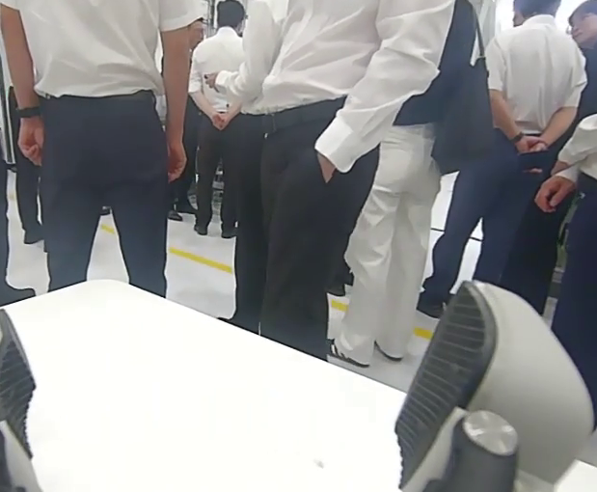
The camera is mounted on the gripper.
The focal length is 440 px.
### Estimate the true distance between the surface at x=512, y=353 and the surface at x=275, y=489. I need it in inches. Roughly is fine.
14

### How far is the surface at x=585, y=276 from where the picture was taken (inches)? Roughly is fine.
55

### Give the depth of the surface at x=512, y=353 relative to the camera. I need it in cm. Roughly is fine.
8

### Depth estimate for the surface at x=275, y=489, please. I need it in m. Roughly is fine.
0.37

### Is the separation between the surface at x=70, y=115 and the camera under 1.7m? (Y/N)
Y

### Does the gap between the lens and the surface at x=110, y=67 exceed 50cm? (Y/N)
Y

